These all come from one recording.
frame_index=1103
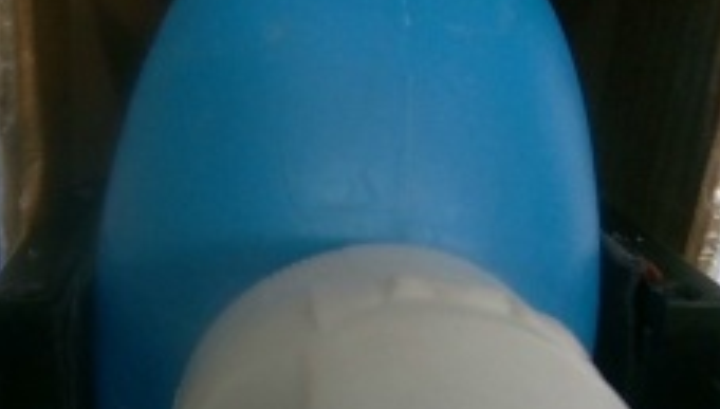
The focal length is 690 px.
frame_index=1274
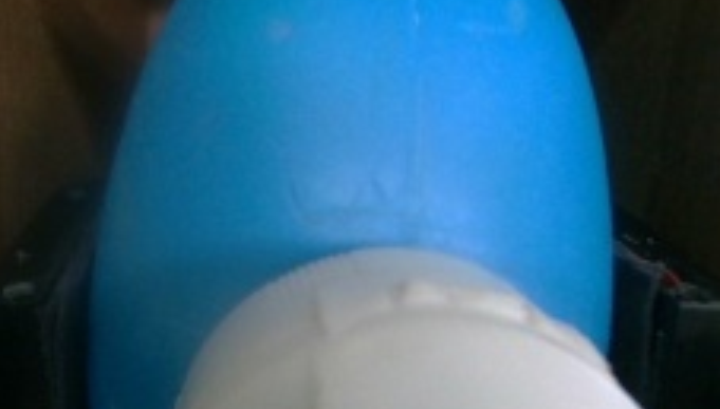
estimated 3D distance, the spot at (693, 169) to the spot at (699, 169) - 0.3 centimetres
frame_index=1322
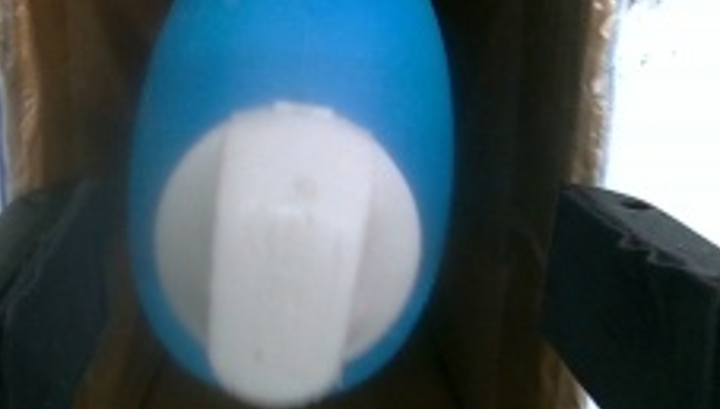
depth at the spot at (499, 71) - 15.2 centimetres
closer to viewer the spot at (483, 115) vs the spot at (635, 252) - The spot at (635, 252)
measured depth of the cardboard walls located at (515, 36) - 14.3 centimetres
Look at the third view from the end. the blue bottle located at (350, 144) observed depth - 7.2 centimetres
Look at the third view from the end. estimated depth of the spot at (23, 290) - 6.7 centimetres
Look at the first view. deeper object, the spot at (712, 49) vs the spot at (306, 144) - The spot at (712, 49)
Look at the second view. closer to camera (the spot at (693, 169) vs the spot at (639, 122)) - The spot at (693, 169)
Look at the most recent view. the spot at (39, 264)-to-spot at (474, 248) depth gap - 9.4 centimetres
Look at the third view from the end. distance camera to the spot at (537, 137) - 8.1 centimetres
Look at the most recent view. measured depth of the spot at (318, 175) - 6.9 centimetres
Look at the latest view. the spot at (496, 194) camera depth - 15.0 centimetres
